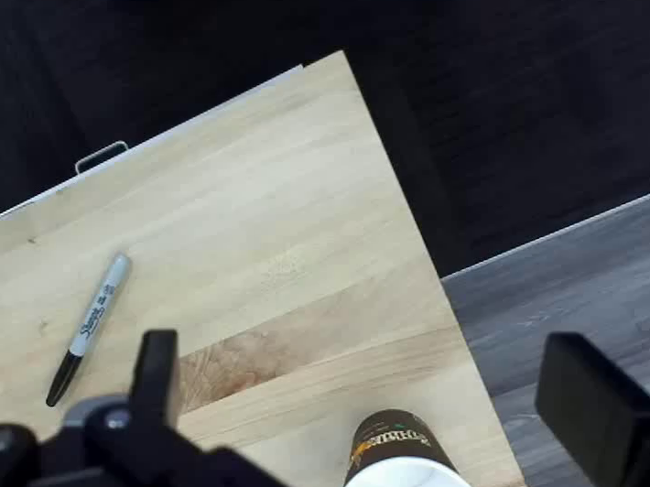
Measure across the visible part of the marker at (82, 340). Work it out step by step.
Physical size ≈ 13.4 cm
Edge pixels: (50, 406), (125, 255)
Size in the image = √((125 − 50)² + (406 − 255)²) = 169 px
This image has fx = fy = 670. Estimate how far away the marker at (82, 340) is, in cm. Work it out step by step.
Distance = focal length × physical size / size in the image = 670 × 13.4 / 169 = 53.1 cm
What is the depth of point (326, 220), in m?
0.475
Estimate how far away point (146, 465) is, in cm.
10.2
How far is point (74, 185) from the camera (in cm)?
49.4
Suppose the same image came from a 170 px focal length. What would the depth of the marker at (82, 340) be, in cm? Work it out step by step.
Distance = focal length × physical size / size in the image = 170 × 13.4 / 169 = 13.5 cm
